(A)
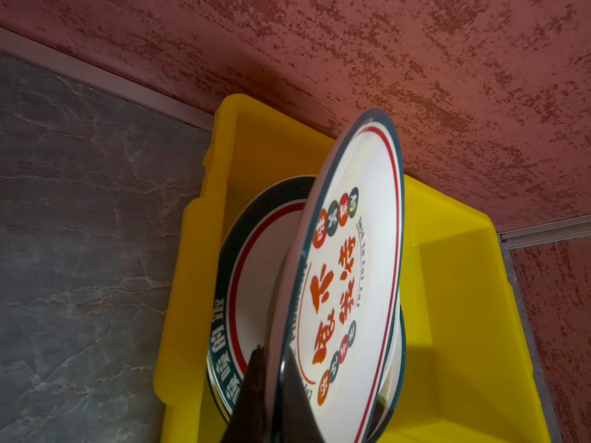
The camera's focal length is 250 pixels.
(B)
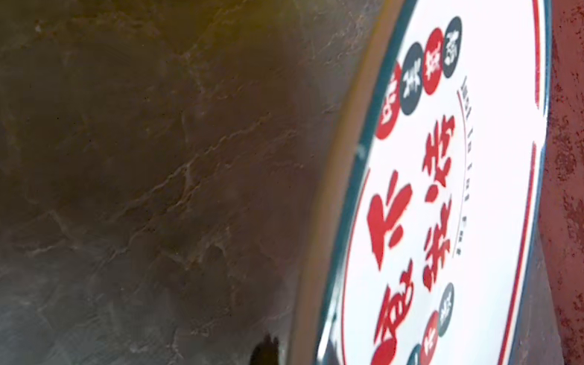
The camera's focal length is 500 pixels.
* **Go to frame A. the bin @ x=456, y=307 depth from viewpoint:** 13.7 inches.
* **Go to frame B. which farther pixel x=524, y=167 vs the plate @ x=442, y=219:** Pixel x=524, y=167.
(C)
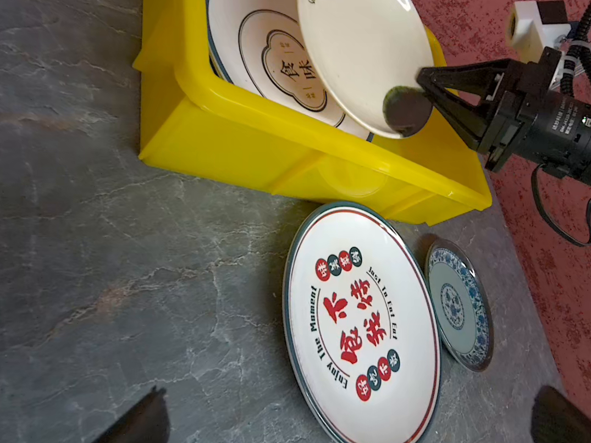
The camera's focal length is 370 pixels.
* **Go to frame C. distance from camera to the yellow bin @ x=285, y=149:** 9.8 inches.
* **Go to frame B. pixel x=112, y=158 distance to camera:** 6.9 inches.
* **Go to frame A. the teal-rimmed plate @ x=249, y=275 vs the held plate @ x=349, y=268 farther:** The held plate.
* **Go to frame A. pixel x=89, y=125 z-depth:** 7.6 inches.
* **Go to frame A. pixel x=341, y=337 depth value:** 6.9 inches.
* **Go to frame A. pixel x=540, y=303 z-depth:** 24.8 inches.
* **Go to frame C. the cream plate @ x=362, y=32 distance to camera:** 11.6 inches.
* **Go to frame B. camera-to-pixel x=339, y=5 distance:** 11.9 inches.
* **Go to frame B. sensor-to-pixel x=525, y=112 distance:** 8.6 inches.
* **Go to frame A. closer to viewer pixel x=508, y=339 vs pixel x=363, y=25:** Pixel x=363, y=25.
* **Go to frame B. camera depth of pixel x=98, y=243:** 6.8 inches.
